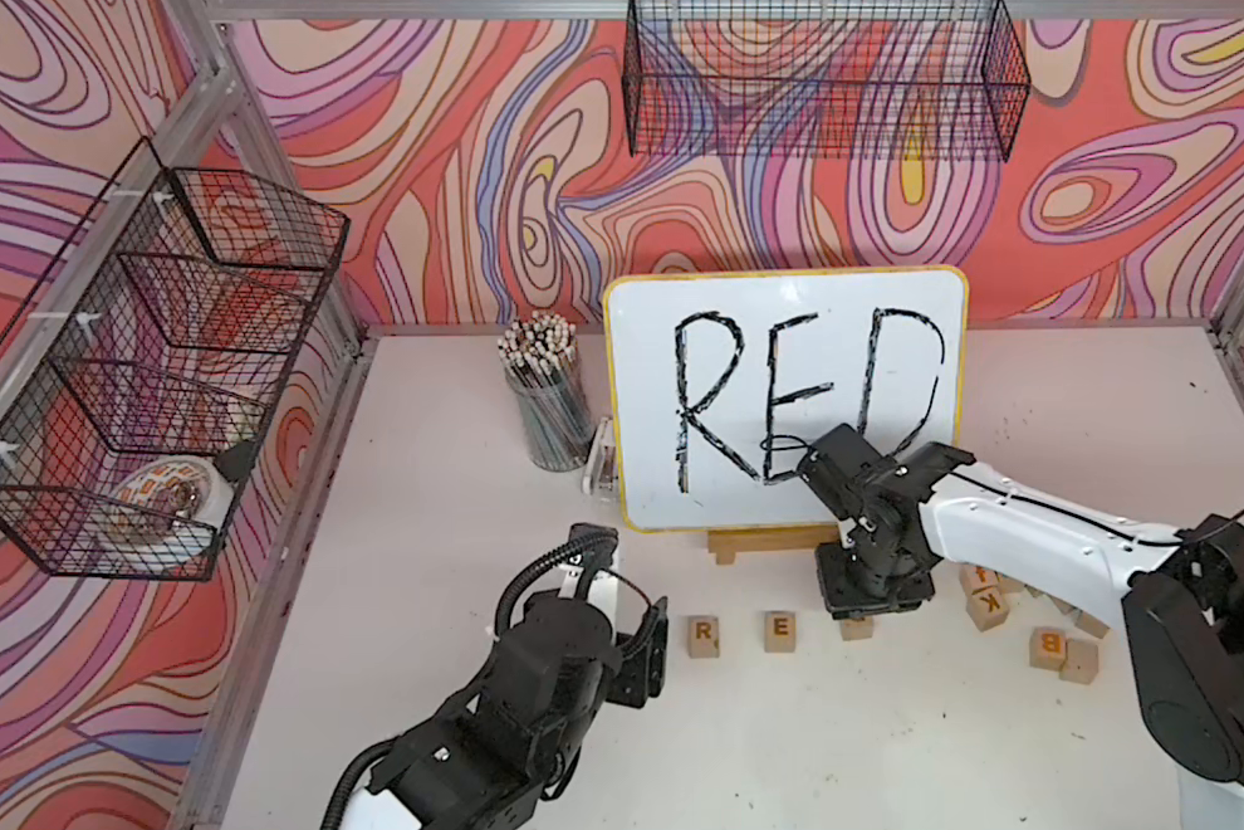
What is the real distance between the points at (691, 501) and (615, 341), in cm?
18.9
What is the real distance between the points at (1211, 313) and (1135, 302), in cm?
10.7
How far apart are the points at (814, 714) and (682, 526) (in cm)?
23.0
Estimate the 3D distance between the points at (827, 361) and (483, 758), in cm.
48.0
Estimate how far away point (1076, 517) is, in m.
0.586
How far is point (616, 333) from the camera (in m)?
0.879
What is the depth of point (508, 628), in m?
0.582
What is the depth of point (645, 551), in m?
0.963
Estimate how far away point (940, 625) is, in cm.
94.7
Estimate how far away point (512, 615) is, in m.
0.577
